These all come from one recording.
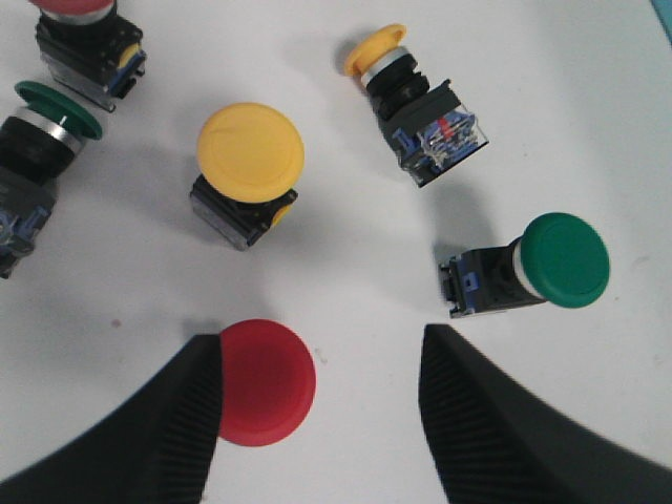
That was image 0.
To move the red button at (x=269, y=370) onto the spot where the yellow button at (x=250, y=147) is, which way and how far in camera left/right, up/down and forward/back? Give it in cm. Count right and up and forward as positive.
[-0.9, +7.7, +1.3]
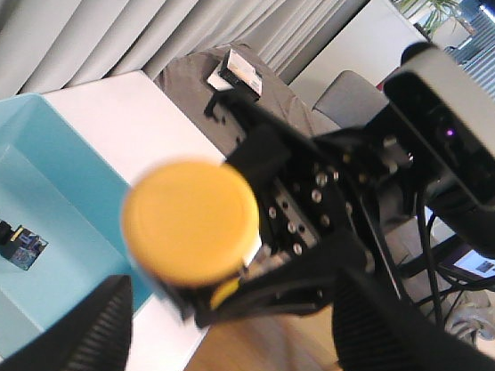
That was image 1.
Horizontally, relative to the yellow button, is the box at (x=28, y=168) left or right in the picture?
left
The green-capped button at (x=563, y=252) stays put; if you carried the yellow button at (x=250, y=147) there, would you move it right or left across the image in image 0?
right
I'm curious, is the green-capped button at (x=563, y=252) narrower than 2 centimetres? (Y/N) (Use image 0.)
N
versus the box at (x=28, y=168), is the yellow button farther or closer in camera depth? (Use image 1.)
closer
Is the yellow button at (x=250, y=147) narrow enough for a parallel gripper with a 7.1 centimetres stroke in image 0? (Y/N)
Y
